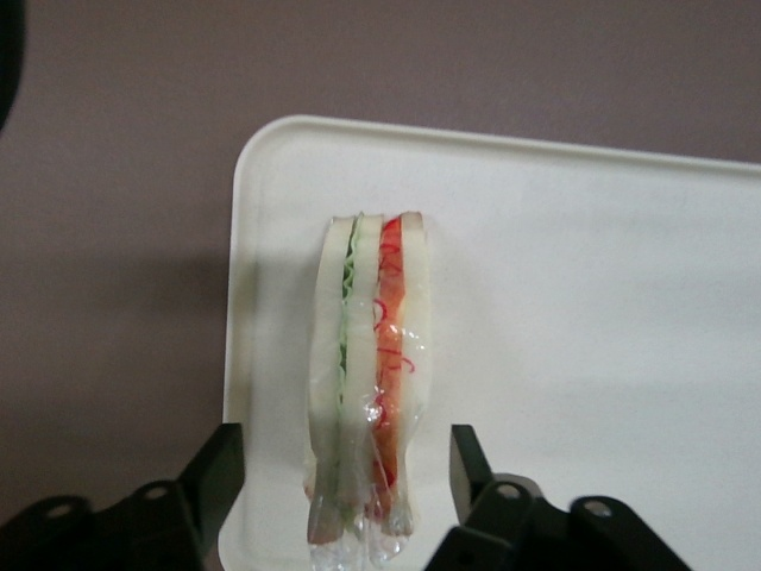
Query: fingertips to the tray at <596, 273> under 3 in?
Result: Nope.
